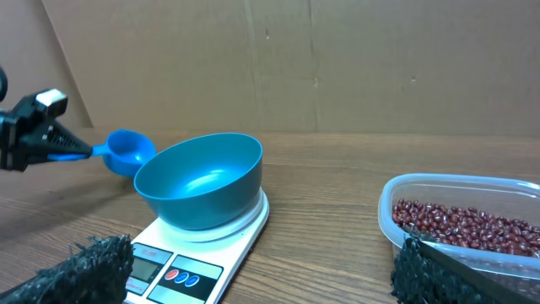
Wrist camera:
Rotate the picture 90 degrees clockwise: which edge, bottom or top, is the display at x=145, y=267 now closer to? Top.
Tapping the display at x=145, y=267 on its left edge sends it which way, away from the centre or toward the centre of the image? Toward the centre.
